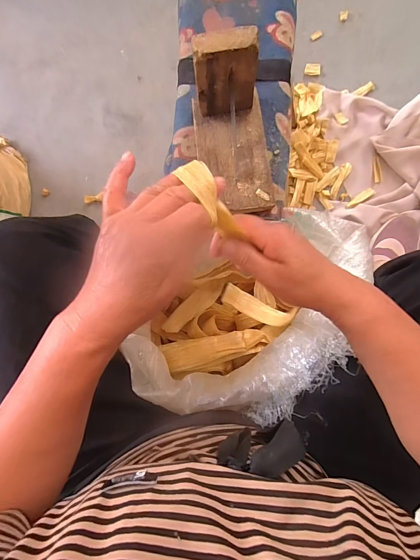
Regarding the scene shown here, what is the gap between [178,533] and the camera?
0.634ft

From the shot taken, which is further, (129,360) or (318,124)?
(318,124)

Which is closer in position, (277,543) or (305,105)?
(277,543)

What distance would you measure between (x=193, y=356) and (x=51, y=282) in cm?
22.6

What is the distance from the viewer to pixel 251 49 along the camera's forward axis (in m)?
0.261

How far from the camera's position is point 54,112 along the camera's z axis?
0.885 m

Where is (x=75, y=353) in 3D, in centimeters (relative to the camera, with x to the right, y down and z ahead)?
(-9.7, 5.3, 23.2)

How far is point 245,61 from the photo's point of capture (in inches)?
10.85

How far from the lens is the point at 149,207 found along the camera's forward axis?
0.238 m

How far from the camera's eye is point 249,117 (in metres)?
0.354

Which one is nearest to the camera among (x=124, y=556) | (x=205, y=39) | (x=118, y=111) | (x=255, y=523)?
(x=124, y=556)

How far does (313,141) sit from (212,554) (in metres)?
0.808

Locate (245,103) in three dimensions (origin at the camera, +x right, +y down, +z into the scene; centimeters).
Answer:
(3.8, -18.9, 34.6)

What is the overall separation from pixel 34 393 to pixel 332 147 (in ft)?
2.596

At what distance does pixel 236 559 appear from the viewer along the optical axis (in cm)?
18.4

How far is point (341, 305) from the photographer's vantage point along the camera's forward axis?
0.872 ft

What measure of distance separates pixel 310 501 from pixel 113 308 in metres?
0.185

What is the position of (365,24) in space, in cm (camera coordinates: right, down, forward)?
(39.2, -64.5, 81.0)

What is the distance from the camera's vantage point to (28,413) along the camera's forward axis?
0.784 ft

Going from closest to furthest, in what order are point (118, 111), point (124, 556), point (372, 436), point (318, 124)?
1. point (124, 556)
2. point (372, 436)
3. point (318, 124)
4. point (118, 111)

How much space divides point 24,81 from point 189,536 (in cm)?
113.4

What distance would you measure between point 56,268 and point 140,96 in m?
0.671

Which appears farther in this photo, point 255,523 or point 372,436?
point 372,436
